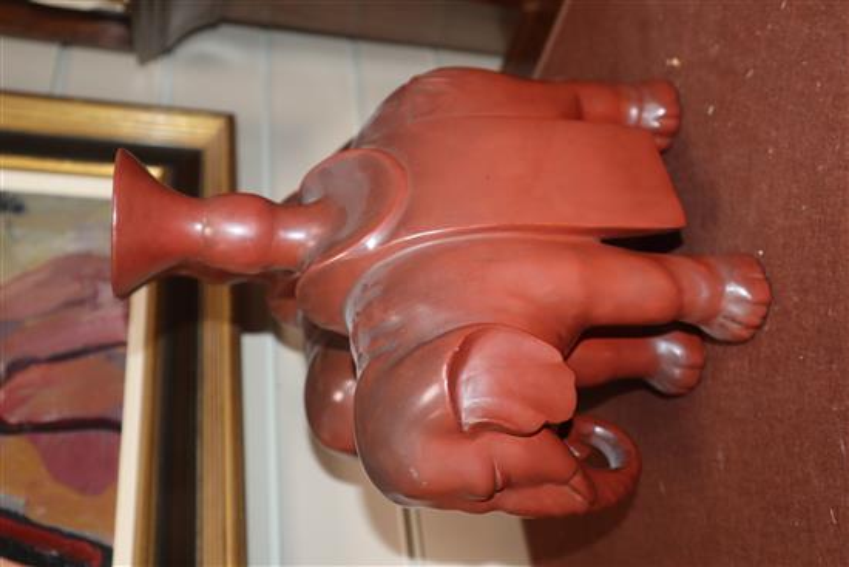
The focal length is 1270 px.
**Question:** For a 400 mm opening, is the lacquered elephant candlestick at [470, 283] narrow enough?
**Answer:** Yes

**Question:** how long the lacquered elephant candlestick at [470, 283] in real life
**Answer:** About 310 mm

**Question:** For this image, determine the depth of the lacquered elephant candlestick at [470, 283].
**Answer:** About 581 mm

